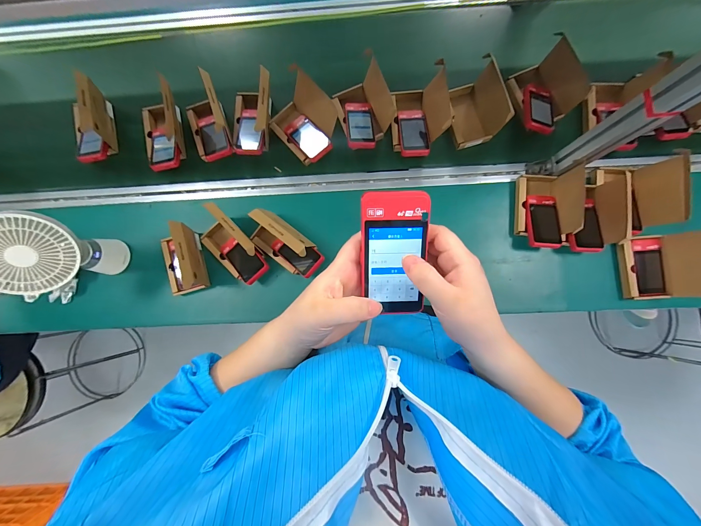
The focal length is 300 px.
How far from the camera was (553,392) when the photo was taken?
0.30 m

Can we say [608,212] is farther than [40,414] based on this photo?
No

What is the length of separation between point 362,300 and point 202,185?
2.154ft

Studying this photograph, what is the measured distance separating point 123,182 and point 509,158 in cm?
96.4

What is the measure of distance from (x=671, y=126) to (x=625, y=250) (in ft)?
1.29

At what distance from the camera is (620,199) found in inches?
23.83

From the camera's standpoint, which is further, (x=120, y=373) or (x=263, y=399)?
(x=120, y=373)

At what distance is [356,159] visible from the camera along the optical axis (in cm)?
72.2

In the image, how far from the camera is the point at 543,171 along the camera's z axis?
70.3 cm

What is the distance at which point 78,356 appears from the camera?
1.59m

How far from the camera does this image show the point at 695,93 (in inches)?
17.03

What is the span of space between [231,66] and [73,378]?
1.57 m

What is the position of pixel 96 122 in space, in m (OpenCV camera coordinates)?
(-0.593, -0.328, 0.700)

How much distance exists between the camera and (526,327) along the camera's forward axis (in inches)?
64.64

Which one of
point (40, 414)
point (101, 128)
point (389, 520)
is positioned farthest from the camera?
point (40, 414)

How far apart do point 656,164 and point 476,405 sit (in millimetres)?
786

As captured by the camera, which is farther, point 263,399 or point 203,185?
point 203,185

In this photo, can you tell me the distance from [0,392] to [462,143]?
1724mm

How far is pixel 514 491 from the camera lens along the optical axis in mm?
164

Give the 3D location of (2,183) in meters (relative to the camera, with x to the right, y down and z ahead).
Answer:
(-1.055, -0.242, 0.910)

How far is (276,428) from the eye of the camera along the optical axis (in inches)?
10.43

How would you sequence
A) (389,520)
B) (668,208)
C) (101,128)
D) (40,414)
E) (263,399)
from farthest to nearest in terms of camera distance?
(40,414), (101,128), (668,208), (263,399), (389,520)

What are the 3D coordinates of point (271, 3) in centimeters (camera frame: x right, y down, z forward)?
(-21.9, -71.4, 82.6)
